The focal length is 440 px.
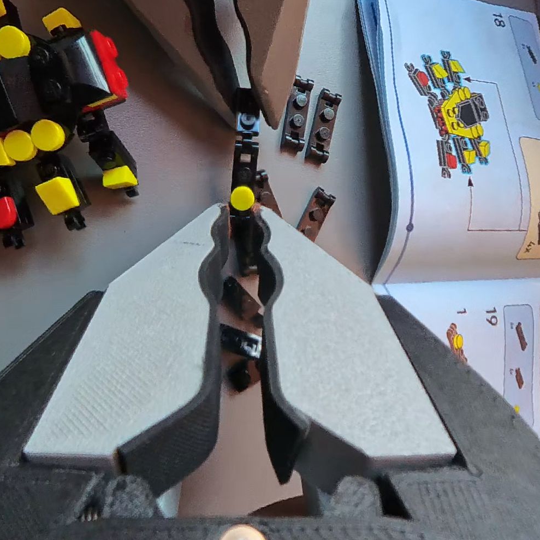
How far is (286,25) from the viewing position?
4.85 inches

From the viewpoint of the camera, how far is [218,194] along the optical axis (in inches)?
6.16

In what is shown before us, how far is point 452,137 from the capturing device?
177mm

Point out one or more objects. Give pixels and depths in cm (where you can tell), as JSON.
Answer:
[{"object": "open instruction booklet", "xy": [471, 153], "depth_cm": 17.9}, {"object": "yellow round stud", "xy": [241, 198], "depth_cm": 14.7}, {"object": "short black chain", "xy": [245, 150]}]

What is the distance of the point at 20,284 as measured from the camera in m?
0.131

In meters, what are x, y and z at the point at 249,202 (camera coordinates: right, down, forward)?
(-0.008, -0.023, 0.147)

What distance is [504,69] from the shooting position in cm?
19.9

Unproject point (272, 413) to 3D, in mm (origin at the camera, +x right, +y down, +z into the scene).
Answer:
(0, 25, 78)

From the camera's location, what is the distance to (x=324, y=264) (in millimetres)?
107

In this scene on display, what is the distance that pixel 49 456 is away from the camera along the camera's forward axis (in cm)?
6.3

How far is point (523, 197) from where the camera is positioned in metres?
0.186
